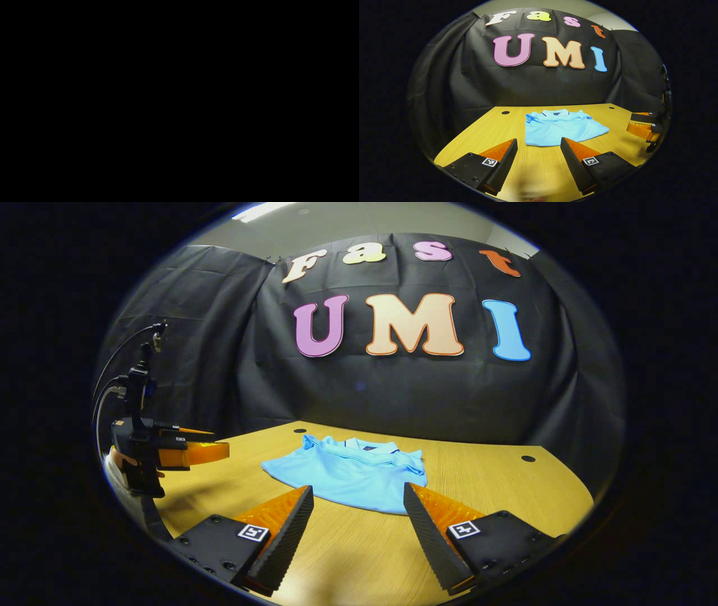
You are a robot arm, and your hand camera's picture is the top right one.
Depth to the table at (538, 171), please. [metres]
I'd say 0.144 m.

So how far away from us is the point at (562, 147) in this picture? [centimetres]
I'd say 13.4 cm.

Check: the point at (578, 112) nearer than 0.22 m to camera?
No.

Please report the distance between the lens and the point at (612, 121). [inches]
Somewhere near 13.2 in.

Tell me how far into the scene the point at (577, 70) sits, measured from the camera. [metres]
About 0.576 m.

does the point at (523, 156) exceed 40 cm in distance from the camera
No.

